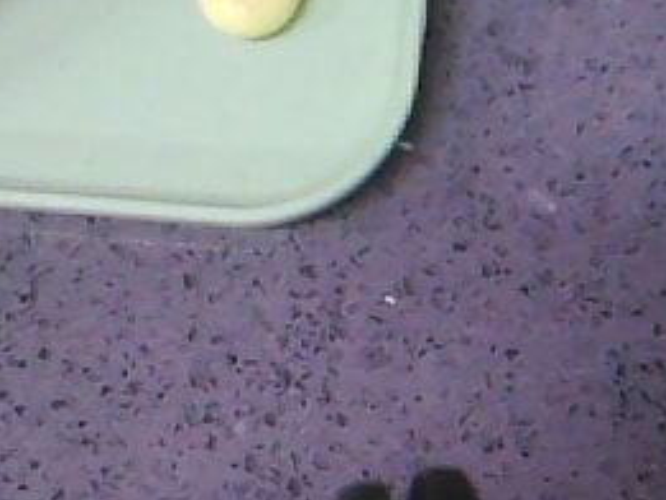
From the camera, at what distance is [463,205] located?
0.853 feet

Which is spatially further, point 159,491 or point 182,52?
point 182,52

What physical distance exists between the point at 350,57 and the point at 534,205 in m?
0.050

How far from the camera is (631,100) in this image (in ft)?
0.860

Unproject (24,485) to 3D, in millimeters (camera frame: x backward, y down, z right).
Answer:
(-254, 47, -61)

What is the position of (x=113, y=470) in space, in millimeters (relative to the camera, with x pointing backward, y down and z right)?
(-253, 44, -43)

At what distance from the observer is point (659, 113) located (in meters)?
0.261

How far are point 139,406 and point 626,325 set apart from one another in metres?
0.099

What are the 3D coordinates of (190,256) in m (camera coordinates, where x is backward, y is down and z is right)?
(-0.263, 0.001, -0.030)

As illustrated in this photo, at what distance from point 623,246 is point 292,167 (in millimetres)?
70

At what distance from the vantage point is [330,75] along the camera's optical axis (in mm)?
267

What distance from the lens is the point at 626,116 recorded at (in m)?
0.262

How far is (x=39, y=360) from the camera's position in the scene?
0.260 m

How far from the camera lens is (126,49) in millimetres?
274

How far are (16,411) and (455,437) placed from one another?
0.291 ft

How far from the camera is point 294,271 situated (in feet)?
0.853

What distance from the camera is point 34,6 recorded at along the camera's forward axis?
279 mm

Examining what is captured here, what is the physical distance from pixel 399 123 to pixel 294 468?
0.234 feet

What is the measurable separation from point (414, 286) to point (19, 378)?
8.2 cm
